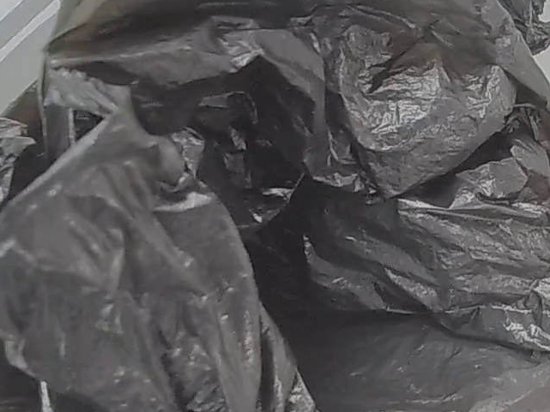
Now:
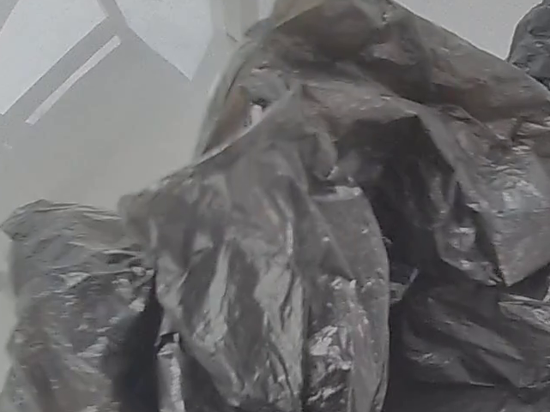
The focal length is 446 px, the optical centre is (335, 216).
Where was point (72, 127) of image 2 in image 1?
[0, 78]
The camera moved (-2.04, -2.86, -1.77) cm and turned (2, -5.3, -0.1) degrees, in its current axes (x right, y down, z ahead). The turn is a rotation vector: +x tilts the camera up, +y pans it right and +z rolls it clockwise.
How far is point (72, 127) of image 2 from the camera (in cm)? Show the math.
In image 1: (0, 78)
Lens distortion: too large to triangulate
Estimated depth ≈ 38.6 cm
